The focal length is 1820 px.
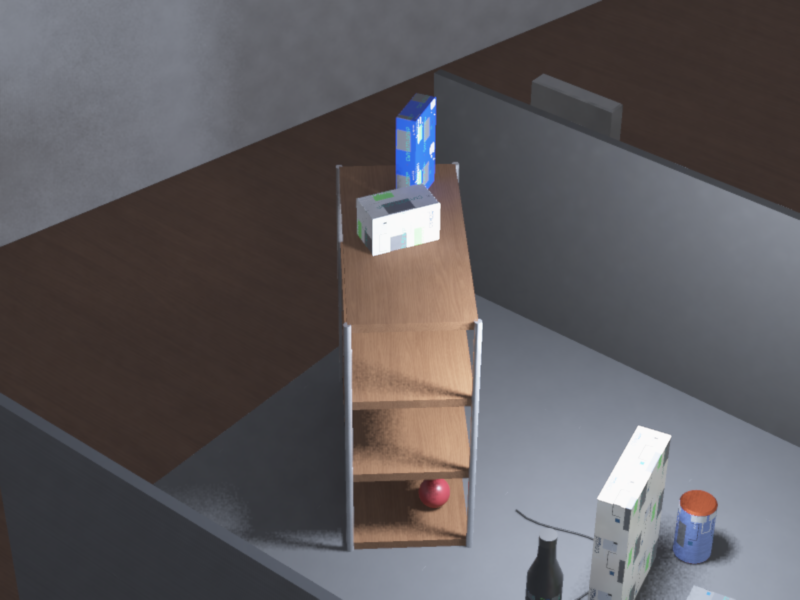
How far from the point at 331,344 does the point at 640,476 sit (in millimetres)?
2271

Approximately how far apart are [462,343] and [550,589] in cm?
45.6

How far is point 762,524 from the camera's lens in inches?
128.74

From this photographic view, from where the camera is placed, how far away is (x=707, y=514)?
10.230ft

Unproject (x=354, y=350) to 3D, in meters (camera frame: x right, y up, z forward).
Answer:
(-0.078, -0.086, 3.118)

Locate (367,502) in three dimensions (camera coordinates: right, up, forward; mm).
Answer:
(-59, -365, 3285)

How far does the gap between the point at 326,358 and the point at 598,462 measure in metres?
0.601

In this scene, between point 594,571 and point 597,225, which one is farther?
point 597,225

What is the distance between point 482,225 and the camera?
12.149 ft

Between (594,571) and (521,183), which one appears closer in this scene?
(594,571)

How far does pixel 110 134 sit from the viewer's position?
18.305 ft

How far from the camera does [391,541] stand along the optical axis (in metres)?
3.206

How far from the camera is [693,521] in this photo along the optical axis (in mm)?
3126

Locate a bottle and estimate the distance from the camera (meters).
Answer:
(545, 570), 2.940 meters

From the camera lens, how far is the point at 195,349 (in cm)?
511.8

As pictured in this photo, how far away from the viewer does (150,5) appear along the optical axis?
5.442m

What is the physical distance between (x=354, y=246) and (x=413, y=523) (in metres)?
0.523

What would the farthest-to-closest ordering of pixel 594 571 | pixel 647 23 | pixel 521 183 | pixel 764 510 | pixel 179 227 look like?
pixel 647 23 > pixel 179 227 > pixel 521 183 > pixel 764 510 > pixel 594 571
